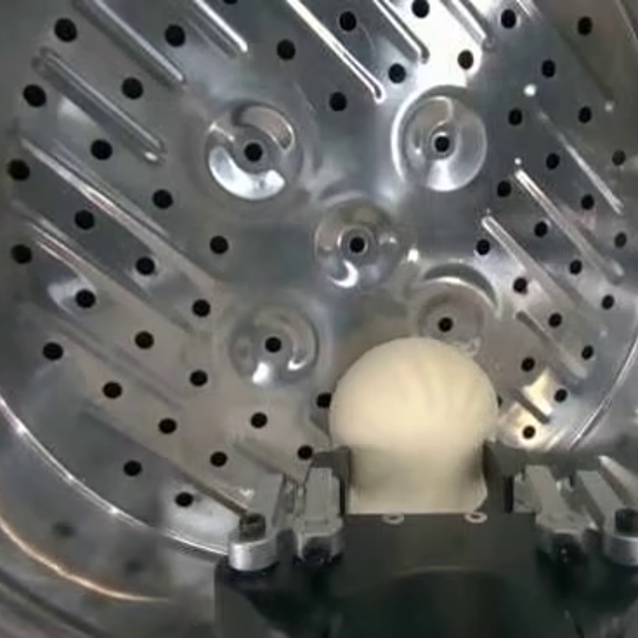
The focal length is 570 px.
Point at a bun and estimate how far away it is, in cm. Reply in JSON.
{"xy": [411, 406], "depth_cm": 22.3}
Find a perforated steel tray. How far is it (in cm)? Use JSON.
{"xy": [184, 262], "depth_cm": 20.8}
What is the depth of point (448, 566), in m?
0.143
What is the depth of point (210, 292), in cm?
21.3
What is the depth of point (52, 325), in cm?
20.3
